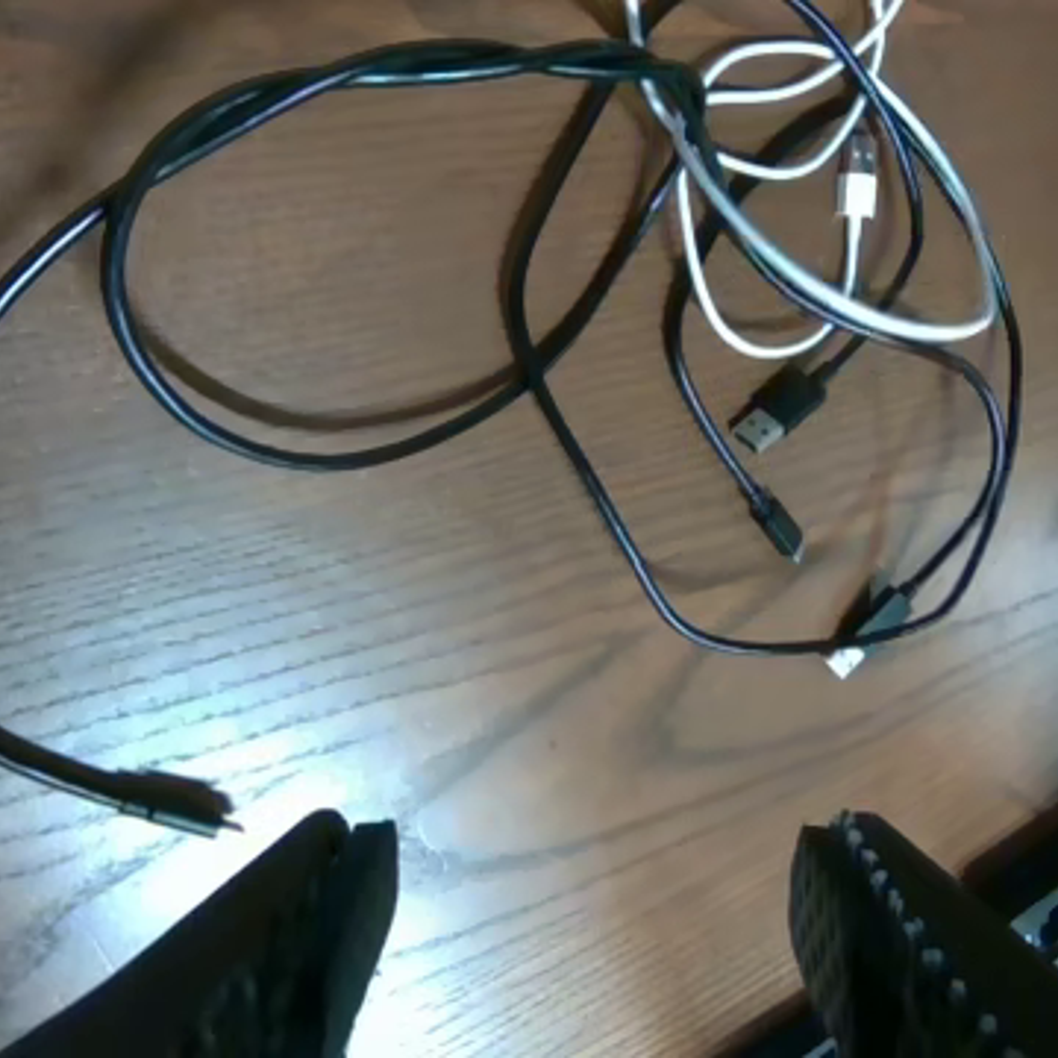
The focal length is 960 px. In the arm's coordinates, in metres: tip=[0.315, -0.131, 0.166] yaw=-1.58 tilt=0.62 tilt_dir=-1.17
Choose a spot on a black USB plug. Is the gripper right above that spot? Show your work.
Black USB plug: pixel (786, 398)
Where the gripper would land: (208, 531)
Error right in the picture ~ 0.187 m
Error up in the picture ~ 0.027 m
Picture right, in the arm's axes = (cos(yaw), sin(yaw)) = (cos(-1.58), sin(-1.58)) = (-0.009, -1.000)
Picture up, in the arm's axes = (-sin(yaw), cos(yaw)) = (1.000, -0.009)
Move = error right * picture right + error up * picture up = 0.187 * (-0.009, -1.000) + 0.027 * (1.000, -0.009) = (0.025, -0.187) m
Goal = tip + move = (0.315, -0.131) + (0.025, -0.187) = (0.340, -0.318) m
Length of the move = sqrt(0.025**2 + (-0.187)**2) = 0.189 m
Lined up (within 0.02 m)? 0.189 >= 0.02, so no
